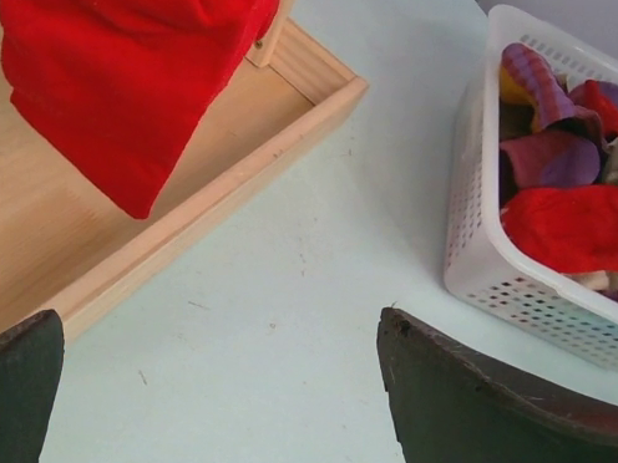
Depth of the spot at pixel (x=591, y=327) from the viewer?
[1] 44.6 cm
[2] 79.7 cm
[1] 44.6 cm

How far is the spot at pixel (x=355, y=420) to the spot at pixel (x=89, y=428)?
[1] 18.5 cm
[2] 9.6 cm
[1] 18.5 cm

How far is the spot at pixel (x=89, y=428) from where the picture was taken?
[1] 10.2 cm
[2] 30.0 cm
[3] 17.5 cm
[2] 30.0 cm

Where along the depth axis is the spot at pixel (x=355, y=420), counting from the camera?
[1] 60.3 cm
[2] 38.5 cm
[2] 38.5 cm

